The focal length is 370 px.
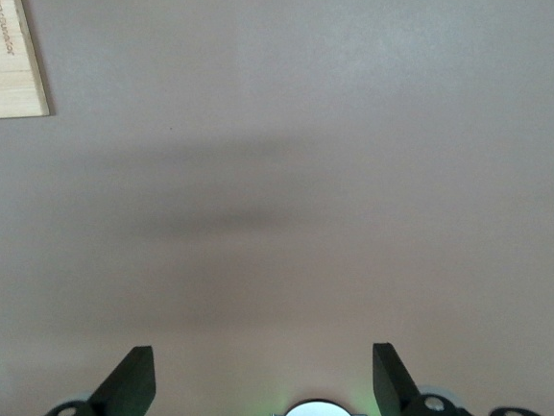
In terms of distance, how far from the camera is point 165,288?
658mm

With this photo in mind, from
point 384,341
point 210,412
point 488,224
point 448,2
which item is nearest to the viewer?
point 448,2

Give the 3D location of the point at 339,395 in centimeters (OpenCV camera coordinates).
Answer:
(11.8, 35.5, 69.1)

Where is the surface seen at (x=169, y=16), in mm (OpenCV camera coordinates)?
(-149, -266, 523)

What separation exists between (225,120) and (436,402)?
0.508 metres

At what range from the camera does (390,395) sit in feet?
0.403

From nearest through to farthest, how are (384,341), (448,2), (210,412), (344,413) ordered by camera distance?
(448,2) → (384,341) → (344,413) → (210,412)

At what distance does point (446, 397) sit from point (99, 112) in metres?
0.771

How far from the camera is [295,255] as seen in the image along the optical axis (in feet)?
2.009

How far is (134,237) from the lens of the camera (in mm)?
633

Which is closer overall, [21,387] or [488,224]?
[488,224]

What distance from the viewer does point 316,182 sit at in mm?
572

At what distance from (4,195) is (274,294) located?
48.2 centimetres

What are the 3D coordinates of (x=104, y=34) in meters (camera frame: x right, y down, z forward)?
(-0.246, -0.248, 0.539)

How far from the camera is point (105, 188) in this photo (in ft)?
2.008

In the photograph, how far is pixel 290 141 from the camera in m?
0.558

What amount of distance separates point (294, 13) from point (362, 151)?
0.212 meters

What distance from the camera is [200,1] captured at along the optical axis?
1.682 ft

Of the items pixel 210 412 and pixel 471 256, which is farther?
pixel 210 412

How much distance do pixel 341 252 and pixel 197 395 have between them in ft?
1.355

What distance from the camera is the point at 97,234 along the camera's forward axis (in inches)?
25.15

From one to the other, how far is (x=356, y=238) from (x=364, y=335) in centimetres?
18.6

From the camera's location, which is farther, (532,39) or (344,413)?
(344,413)
